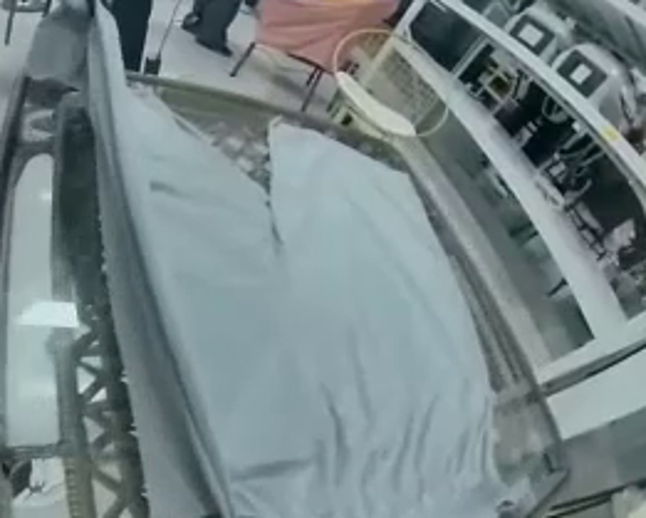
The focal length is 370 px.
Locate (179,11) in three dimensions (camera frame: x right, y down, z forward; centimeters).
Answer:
(-102.6, -202.4, 265.0)

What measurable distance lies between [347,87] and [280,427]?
5.143 ft

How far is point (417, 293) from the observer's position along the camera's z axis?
0.439 meters

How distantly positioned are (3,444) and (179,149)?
12.91 inches

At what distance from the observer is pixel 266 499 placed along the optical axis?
20.1cm

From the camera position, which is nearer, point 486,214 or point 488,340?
point 488,340

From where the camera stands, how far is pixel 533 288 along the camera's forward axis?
213.3cm

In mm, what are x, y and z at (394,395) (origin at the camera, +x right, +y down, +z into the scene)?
(68, 120, 326)

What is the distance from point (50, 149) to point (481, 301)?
1.885 feet

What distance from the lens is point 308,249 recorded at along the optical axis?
38.5cm

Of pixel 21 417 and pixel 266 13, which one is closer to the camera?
pixel 21 417

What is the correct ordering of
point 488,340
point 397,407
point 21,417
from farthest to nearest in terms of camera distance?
1. point 488,340
2. point 397,407
3. point 21,417

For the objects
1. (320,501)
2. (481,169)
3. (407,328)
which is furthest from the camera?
(481,169)

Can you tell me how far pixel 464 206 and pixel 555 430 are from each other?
6.575ft

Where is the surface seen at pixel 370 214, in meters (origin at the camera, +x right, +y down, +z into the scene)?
(0.061, -0.057, 0.494)

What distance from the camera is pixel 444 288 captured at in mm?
485

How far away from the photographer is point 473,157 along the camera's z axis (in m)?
3.008

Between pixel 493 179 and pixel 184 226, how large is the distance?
3010mm

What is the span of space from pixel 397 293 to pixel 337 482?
22.4 cm

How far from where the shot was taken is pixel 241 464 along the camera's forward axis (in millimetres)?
209

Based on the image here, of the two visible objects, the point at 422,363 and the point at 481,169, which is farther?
the point at 481,169

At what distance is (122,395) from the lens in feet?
0.635

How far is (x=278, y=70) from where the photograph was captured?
2.714 metres
